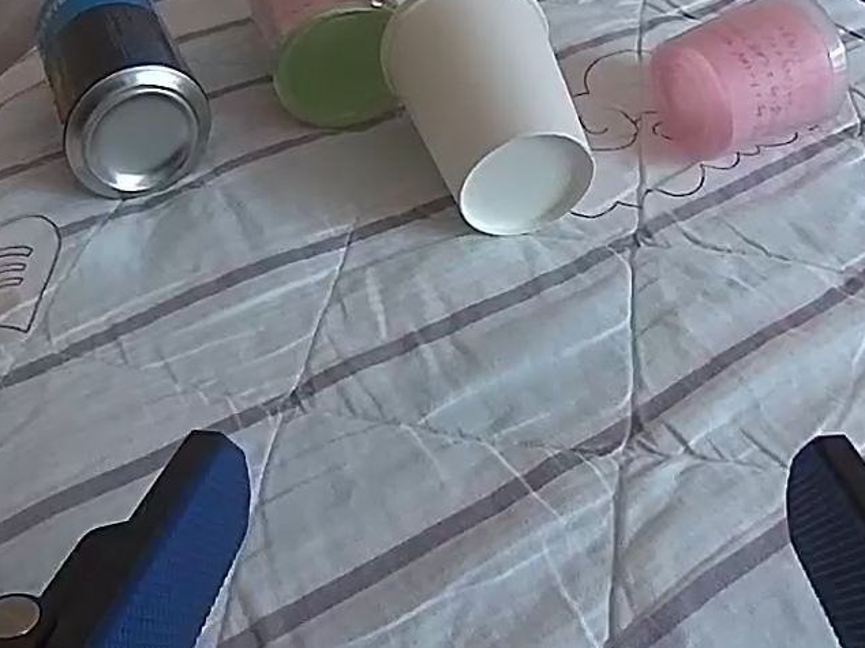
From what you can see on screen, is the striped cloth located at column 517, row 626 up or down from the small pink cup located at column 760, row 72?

down

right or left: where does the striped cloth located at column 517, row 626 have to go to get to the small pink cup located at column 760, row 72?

right

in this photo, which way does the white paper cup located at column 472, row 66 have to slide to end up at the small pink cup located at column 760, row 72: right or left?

right

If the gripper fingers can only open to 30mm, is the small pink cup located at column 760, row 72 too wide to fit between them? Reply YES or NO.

YES

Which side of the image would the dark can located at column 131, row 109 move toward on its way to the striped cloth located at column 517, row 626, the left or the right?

right

